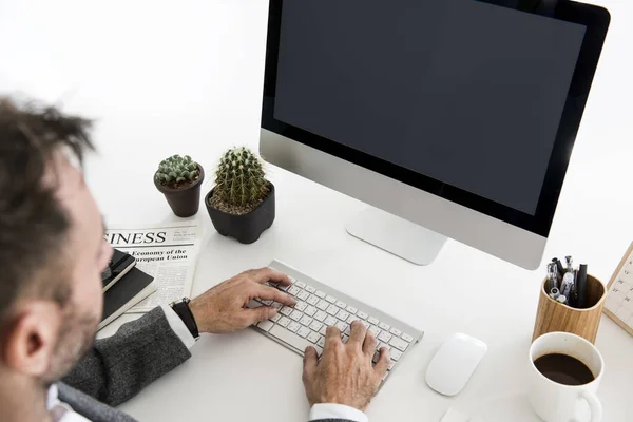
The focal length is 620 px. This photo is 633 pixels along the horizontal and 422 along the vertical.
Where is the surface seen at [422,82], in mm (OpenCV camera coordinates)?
(170, -205, 989)

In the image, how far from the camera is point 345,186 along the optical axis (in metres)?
1.17

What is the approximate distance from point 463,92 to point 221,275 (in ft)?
1.82

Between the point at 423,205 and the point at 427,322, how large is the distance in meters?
0.20

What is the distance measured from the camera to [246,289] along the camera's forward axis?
1070mm

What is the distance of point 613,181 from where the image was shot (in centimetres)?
134

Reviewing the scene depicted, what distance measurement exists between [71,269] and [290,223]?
2.35 ft

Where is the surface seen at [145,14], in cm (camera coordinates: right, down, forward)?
(-55, -64, 200)

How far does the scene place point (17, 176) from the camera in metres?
0.53

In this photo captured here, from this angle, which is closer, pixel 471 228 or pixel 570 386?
pixel 570 386

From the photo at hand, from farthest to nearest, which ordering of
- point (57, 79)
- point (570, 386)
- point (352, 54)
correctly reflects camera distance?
point (57, 79) → point (352, 54) → point (570, 386)

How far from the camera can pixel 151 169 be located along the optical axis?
1.44 meters

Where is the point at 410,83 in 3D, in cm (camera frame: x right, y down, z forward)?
(15, -21, 100)

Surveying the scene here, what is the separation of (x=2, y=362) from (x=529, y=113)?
747 mm

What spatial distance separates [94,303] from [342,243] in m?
0.64

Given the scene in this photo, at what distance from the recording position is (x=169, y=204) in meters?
1.29

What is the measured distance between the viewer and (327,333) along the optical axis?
101 centimetres

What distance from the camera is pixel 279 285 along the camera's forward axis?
3.67 ft

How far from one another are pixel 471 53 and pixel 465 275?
0.43 metres

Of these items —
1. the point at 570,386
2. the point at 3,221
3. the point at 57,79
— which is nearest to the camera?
the point at 3,221

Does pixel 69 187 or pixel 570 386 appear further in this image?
pixel 570 386

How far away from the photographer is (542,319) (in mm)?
954

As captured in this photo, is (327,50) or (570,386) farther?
(327,50)
